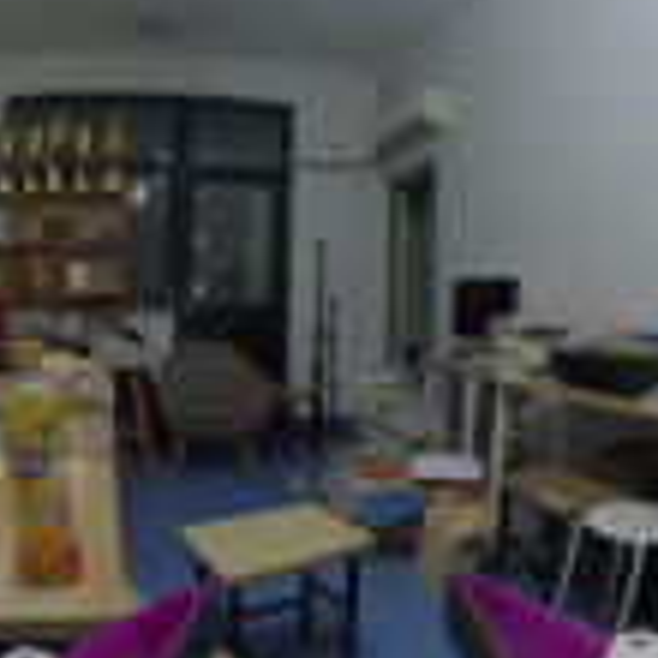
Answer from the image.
Query: Are the camera and the bottle at (20, 421) less than 0.2 metres apart? Reply YES or NO.
Result: NO.
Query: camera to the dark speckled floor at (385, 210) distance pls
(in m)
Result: No dark speckled floor in this image.
